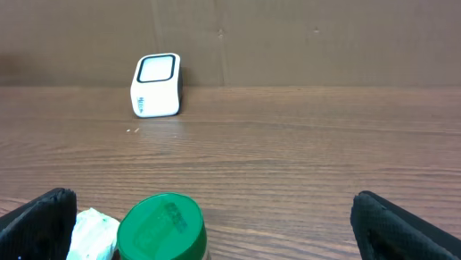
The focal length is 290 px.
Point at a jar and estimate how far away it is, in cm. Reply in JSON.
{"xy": [160, 234], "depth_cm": 21.1}
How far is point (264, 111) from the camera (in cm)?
53.1
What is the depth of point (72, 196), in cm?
9.6
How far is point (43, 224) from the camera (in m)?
0.078
